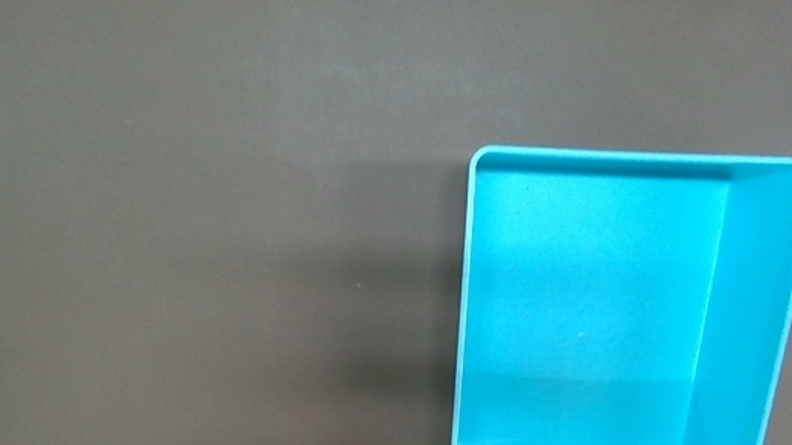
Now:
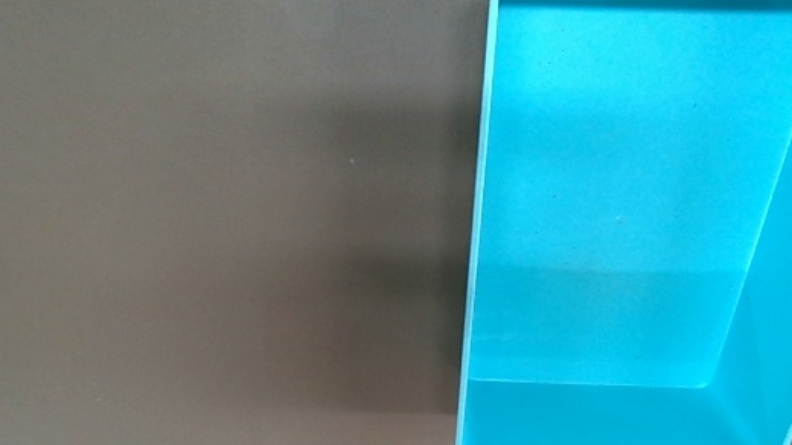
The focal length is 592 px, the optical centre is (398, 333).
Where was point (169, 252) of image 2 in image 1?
[198, 359]
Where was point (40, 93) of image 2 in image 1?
[106, 228]
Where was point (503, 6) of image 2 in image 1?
[480, 172]
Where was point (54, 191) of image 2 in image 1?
[104, 305]
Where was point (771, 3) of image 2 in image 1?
[684, 174]
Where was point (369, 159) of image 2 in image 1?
[373, 284]
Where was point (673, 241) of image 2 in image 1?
[628, 355]
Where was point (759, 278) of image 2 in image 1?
[702, 386]
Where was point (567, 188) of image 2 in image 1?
[537, 310]
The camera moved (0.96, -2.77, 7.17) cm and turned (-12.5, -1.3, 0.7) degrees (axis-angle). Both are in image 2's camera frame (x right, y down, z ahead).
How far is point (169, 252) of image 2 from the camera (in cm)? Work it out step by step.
In image 1: (198, 359)
Lens distortion: small
With the camera's turn undone = (198, 359) rotated by (12.5, 1.3, -0.7) degrees = (210, 231)
Disparity in x = 210 - 169 = 41 px
Pixels from centre = 210 - 398 = -188 px
Depth = (focal length * move right - pixels from centre * move ahead) / disparity = (592 * 0.96 - (-188) * 7.17) / 41 = (568.32 - (-1347.96)) / 41 = 1916.28 / 41 = 46.7 cm
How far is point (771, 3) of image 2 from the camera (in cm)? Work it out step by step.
In image 1: (684, 174)
Lens distortion: small
With the camera's turn undone = (684, 174) rotated by (12.5, 1.3, -0.7) degrees = (725, 17)
Disparity in x = 725 - 771 = -46 px
Pixels from centre = 725 - 398 = 327 px
Depth = (focal length * move right - pixels from centre * move ahead) / disparity = (592 * 0.96 - 327 * 7.17) / (-46) = (568.32 - 2344.59) / (-46) = -1776.27 / (-46) = 38.6 cm
